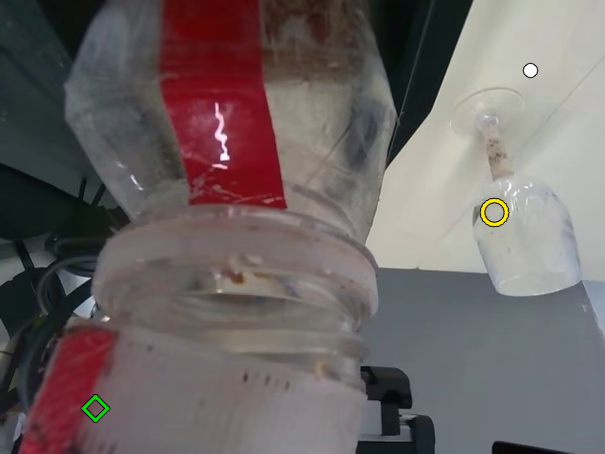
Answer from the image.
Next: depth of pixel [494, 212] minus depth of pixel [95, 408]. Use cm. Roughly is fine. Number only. 21
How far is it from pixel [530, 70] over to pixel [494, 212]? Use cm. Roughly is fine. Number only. 14
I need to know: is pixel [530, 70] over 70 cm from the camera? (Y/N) N
